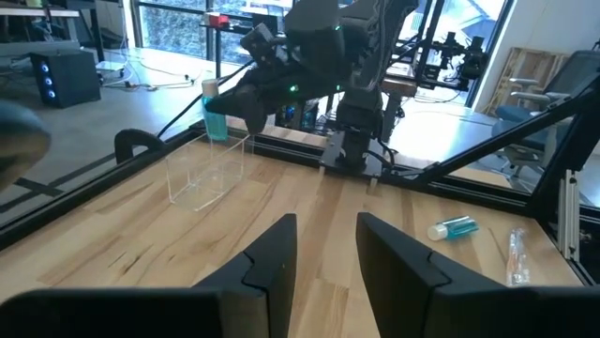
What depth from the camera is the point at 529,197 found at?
1.895ft

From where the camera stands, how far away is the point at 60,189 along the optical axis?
186.5 cm

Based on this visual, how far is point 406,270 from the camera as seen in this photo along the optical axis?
0.067 metres

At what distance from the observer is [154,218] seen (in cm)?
43.9

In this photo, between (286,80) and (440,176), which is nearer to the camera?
(286,80)

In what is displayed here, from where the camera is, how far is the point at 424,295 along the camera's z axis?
60 mm

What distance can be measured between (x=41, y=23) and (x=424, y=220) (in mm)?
4621

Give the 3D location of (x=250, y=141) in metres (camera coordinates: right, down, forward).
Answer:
(-0.115, -0.069, 0.684)

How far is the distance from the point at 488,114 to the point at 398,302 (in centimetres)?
432.7

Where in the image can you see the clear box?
[206, 176]

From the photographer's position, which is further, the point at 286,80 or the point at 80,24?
the point at 80,24

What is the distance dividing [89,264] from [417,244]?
1.316 ft

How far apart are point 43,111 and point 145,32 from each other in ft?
7.249

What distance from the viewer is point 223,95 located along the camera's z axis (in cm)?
45.3

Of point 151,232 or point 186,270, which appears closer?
point 186,270

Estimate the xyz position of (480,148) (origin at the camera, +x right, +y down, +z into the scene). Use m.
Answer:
(0.318, -0.041, 0.538)

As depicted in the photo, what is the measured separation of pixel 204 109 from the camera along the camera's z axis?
449mm

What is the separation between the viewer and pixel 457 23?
338.2cm
